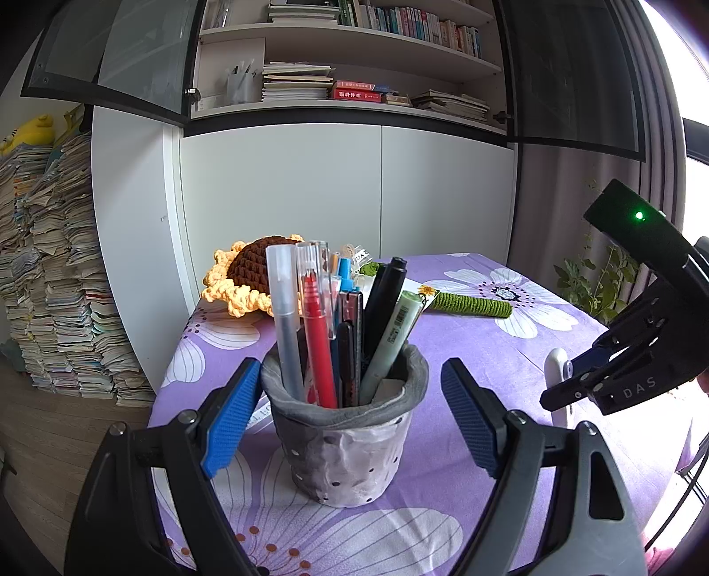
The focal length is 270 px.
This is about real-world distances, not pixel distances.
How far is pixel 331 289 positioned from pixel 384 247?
0.673 meters

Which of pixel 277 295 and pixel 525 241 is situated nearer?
pixel 277 295

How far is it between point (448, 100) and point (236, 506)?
1091 mm

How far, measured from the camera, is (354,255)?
38.8 cm

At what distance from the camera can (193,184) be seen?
544 millimetres

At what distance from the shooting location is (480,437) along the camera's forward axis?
0.231 feet

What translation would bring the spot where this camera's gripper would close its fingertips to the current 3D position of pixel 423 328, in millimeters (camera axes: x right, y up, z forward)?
(81, -12, 186)

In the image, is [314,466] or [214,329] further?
[214,329]

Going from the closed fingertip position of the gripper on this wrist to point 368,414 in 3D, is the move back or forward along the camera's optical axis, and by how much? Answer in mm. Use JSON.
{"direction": "back", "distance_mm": 43}

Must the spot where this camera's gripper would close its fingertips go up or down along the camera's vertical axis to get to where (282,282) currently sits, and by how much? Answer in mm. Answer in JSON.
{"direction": "up", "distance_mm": 37}

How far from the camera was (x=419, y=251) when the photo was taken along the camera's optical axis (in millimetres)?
809

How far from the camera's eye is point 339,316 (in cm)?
11.7

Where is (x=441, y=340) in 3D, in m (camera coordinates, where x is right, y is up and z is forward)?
(0.096, -0.058, 0.294)

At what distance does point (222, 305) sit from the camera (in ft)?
1.183

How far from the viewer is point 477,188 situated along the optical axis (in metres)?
0.778

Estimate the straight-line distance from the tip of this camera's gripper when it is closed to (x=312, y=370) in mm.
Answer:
27

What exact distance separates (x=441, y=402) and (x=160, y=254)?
0.653 metres

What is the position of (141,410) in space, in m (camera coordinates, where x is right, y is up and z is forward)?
(-0.793, -0.449, 0.694)

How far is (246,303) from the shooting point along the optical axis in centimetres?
28.8

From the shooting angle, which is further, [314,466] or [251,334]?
[251,334]

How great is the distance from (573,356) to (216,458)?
355 mm

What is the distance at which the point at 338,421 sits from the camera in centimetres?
8.6

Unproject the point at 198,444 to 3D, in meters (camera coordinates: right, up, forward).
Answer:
(-0.047, -0.046, 0.061)

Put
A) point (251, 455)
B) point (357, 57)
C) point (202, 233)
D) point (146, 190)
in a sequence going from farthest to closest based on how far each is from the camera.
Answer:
point (357, 57)
point (202, 233)
point (146, 190)
point (251, 455)

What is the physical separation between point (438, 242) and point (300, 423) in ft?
2.638

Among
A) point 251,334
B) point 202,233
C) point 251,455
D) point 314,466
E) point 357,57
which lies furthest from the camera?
point 357,57

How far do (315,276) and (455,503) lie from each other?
162mm
